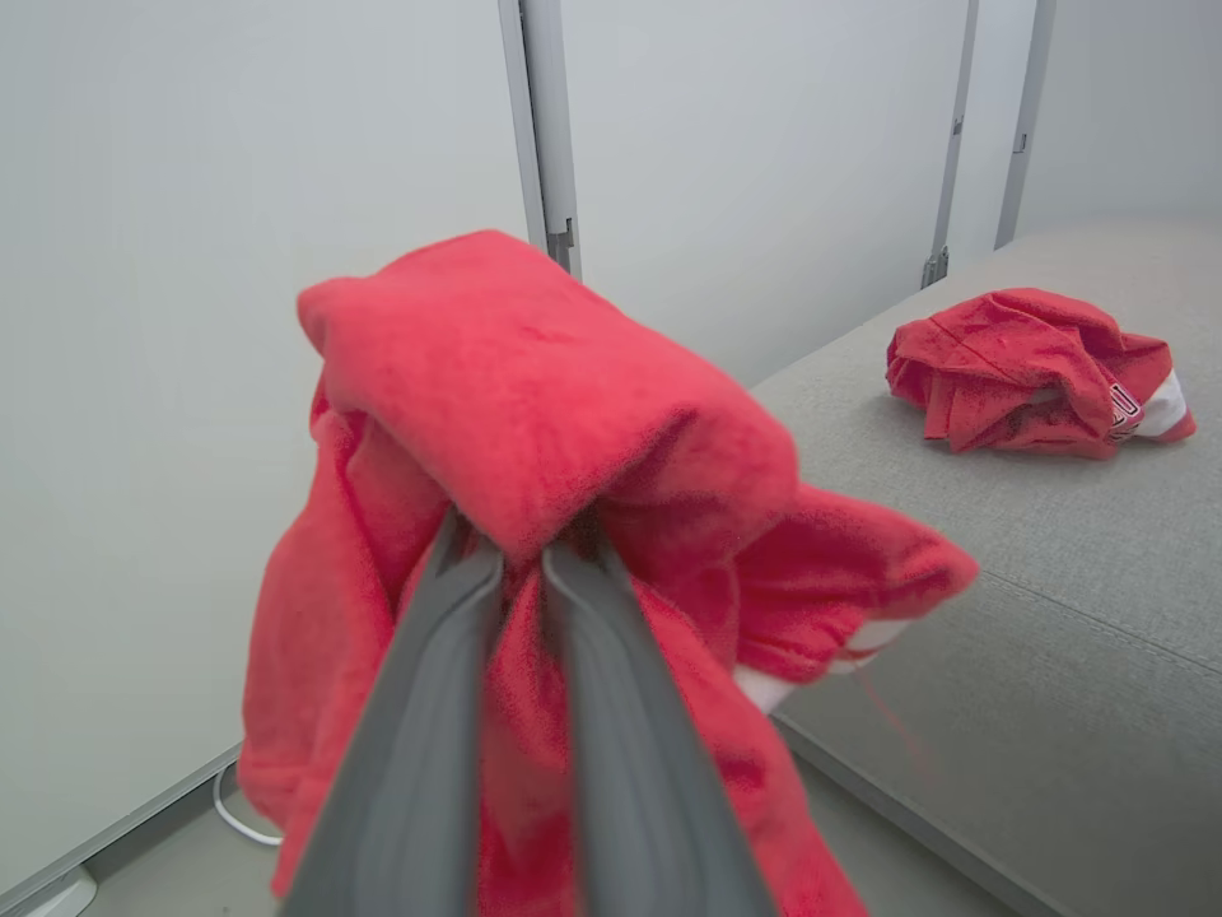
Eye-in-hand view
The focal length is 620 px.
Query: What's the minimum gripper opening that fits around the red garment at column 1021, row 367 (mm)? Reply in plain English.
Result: The red garment at column 1021, row 367 is roughly 109 mm across.
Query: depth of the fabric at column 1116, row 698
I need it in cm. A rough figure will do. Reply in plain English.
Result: The distance from the camera to the fabric at column 1116, row 698 is 34 cm.
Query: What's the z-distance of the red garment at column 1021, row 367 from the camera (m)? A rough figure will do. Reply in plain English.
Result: The camera is separated from the red garment at column 1021, row 367 by 0.41 m.
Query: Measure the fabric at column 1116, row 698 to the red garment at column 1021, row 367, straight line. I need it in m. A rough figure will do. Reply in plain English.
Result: From the fabric at column 1116, row 698 to the red garment at column 1021, row 367 it is 0.21 m.
